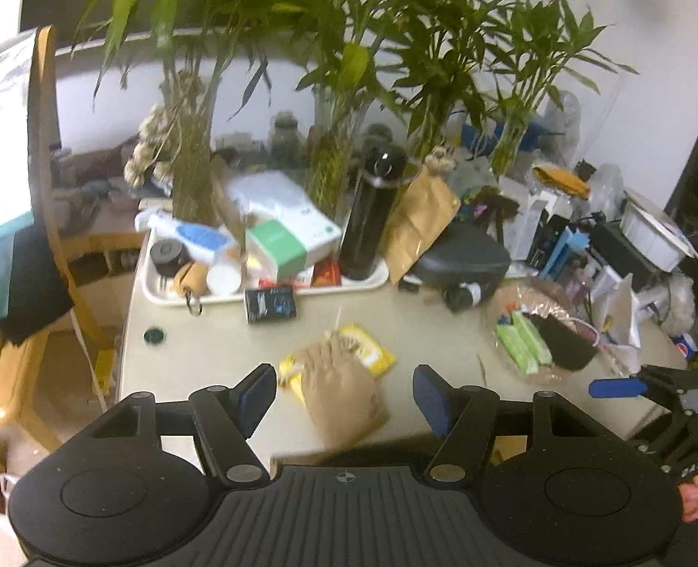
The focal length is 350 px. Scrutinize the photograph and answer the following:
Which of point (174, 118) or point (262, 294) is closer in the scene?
point (174, 118)

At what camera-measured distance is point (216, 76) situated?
0.44m

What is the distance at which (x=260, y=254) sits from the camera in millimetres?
511

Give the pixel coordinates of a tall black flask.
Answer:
(371, 216)

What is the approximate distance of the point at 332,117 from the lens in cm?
53.6

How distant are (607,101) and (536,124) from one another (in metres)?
0.41

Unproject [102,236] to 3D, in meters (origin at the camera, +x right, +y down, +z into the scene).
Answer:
(-0.613, -0.120, 0.686)

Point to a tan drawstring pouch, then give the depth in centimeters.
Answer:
(344,392), 39.8 centimeters

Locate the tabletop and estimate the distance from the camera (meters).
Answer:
(200, 350), 0.439 meters

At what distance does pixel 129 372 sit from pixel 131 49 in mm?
957

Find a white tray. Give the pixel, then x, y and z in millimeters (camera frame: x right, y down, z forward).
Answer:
(232,298), at (-176, 23, 499)

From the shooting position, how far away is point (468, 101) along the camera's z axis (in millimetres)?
635

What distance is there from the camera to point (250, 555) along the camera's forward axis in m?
0.04

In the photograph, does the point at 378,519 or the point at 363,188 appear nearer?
the point at 378,519

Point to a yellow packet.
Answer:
(371, 350)

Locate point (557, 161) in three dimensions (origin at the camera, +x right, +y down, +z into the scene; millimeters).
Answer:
(869, -512, 1170)

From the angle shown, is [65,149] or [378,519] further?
[65,149]

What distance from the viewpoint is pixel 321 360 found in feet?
1.34

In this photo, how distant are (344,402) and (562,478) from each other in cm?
36.0

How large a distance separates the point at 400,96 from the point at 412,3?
0.19 m

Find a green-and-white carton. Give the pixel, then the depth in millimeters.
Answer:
(288, 239), 520 millimeters

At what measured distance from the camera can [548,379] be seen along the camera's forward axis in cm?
51.4

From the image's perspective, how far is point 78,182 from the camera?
776 mm
